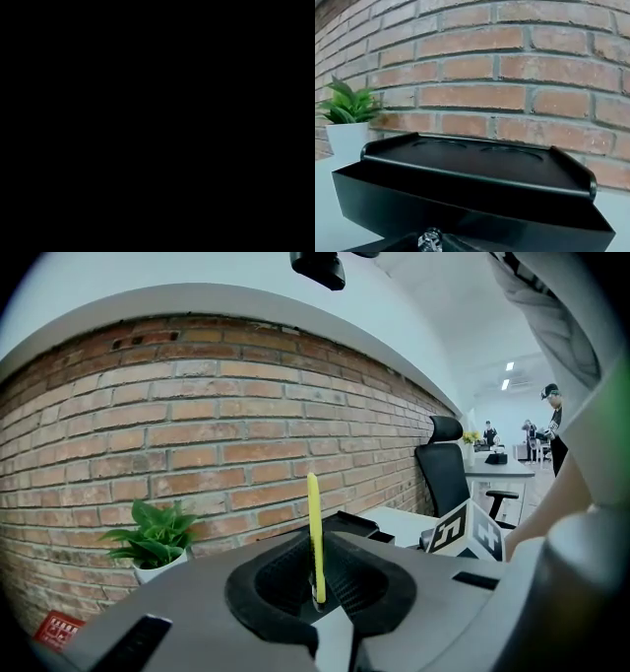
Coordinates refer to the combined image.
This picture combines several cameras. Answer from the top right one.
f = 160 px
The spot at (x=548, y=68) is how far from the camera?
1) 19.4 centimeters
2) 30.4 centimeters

2

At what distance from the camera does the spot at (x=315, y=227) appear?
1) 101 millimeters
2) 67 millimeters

1

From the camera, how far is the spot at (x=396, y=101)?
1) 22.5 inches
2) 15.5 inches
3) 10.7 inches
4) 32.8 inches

2

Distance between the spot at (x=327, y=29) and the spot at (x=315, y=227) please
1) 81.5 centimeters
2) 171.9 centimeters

1

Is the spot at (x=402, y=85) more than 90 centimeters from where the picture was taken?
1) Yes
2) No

2

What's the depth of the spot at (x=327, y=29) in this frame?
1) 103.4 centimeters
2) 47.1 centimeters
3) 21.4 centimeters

2

